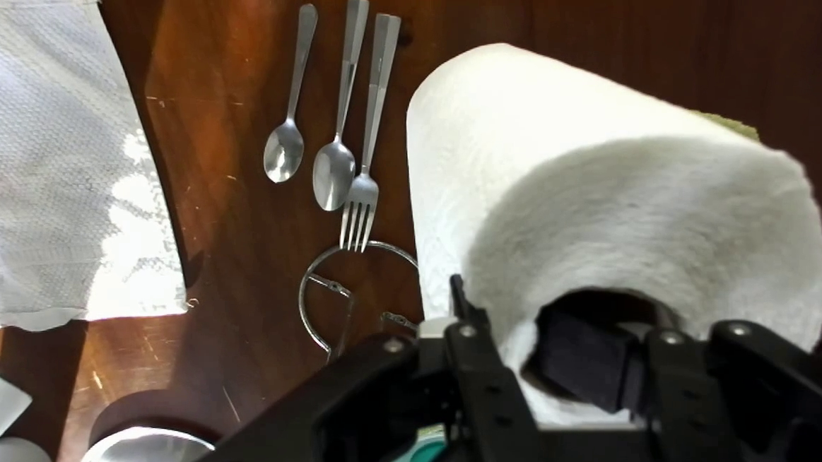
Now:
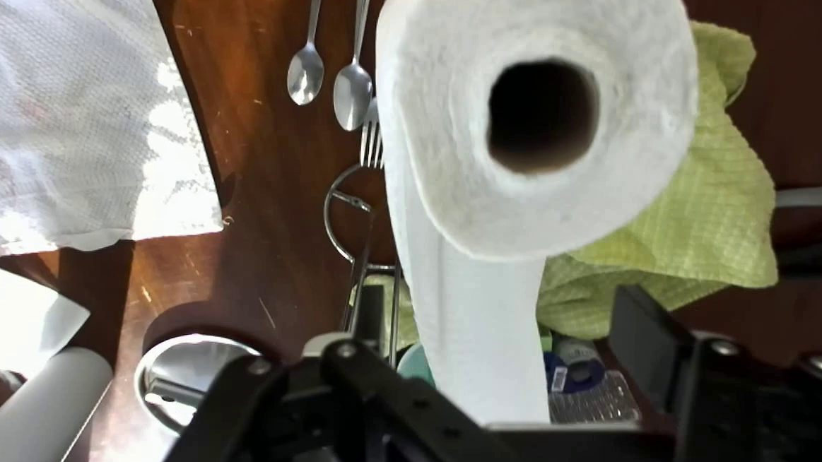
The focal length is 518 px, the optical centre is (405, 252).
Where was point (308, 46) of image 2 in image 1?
[288, 122]
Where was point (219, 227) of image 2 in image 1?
[182, 309]
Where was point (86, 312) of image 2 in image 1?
[28, 398]
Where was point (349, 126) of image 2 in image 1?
[329, 206]
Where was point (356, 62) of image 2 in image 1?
[338, 140]
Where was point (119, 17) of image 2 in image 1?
[86, 86]
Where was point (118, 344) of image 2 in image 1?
[61, 435]
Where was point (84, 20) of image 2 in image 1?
[49, 88]
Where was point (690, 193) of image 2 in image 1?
hidden
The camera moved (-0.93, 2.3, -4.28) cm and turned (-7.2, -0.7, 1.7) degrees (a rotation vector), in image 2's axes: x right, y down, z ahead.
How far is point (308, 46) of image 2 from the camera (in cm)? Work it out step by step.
Match in image 1: (288, 122)
Lens distortion: small
With the camera's turn undone = (288, 122) rotated by (7.2, 0.7, -1.7) degrees = (285, 54)
Disparity in x = 285 - 308 = -23 px
Pixels from centre = 285 - 405 = -120 px
Depth = (focal length * move right - pixels from centre * move ahead) / disparity = (518 * (-0.93) - (-120) * (-4.28)) / (-23) = (-481.74 - 513.6) / (-23) = -995.34 / (-23) = 43.3 cm
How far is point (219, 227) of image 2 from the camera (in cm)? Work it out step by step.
Match in image 1: (182, 309)
Lens distortion: small
With the camera's turn undone = (182, 309) rotated by (7.2, 0.7, -1.7) degrees = (192, 250)
Disparity in x = 192 - 219 = -27 px
Pixels from centre = 192 - 405 = -213 px
Depth = (focal length * move right - pixels from centre * move ahead) / disparity = (518 * (-0.93) - (-213) * (-4.28)) / (-27) = (-481.74 - 911.64) / (-27) = -1393.38 / (-27) = 51.6 cm
